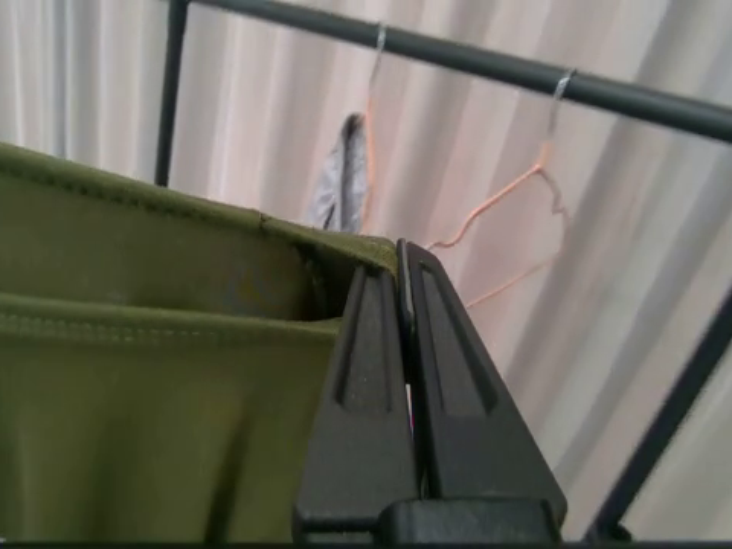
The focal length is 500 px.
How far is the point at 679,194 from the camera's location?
0.925m

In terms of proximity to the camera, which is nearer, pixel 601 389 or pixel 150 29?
pixel 601 389

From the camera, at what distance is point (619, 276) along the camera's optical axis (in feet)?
3.282

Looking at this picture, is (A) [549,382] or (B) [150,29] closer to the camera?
(A) [549,382]

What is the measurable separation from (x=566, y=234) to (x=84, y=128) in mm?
1533

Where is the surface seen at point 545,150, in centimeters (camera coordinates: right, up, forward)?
(36.3, 25.4, 101.5)

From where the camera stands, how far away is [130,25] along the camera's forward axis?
4.676ft

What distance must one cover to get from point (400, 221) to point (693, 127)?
2.767 ft

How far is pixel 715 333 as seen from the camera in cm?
39.9

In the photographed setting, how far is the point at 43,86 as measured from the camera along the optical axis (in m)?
1.662

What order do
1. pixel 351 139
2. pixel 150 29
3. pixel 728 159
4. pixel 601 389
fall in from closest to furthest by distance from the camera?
1. pixel 351 139
2. pixel 728 159
3. pixel 601 389
4. pixel 150 29

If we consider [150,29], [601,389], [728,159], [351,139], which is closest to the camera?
[351,139]

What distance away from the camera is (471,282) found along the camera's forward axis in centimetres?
115.3

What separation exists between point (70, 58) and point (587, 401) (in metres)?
1.790

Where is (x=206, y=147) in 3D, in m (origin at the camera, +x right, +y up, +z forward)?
(-0.476, 0.378, 1.445)

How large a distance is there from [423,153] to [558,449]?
0.745 m

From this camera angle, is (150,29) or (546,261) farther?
(150,29)

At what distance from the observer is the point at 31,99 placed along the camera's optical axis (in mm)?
1715

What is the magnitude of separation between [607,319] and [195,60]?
48.81 inches

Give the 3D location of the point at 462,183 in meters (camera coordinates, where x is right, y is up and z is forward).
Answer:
(0.214, 0.205, 1.117)

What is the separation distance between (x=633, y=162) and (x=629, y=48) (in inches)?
8.21

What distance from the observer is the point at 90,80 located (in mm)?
1552

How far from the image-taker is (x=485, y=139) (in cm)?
107.2
